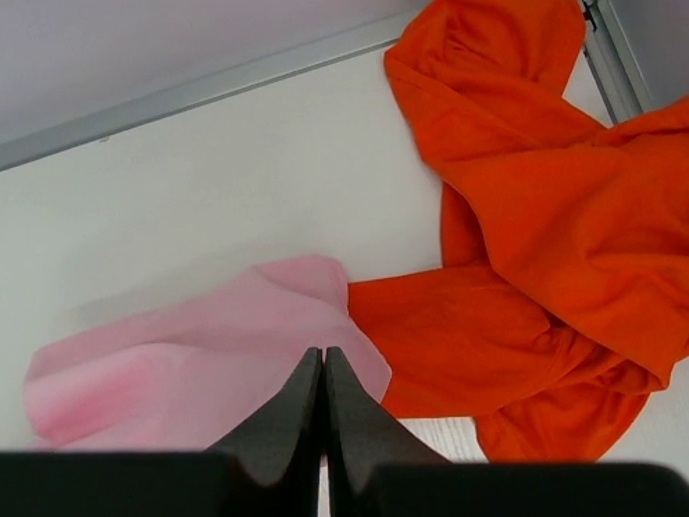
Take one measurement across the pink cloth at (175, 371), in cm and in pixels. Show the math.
Actual span ≈ 24.8 cm
Edges: (27, 414), (353, 322)
Apparent span = √((353 - 27)² + (414 - 322)²) = 339 px
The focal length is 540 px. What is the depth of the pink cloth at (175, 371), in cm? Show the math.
Depth = focal length × actual span / apparent span = 540 × 24.8 / 339 = 39.5 cm
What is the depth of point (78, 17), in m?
0.379
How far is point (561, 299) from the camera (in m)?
0.356
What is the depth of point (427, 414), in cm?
39.0
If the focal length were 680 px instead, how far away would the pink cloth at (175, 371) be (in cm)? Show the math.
Depth = focal length × actual span / apparent span = 680 × 24.8 / 339 = 49.7 cm
